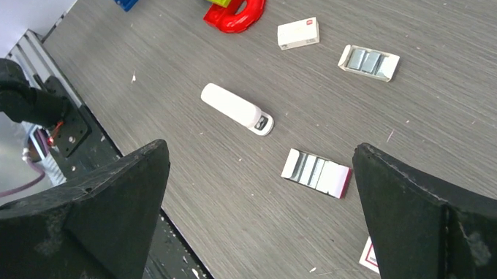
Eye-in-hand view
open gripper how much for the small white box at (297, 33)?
3.4 centimeters
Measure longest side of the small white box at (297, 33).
5.6 centimeters
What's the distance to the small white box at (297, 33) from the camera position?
42.7 centimeters
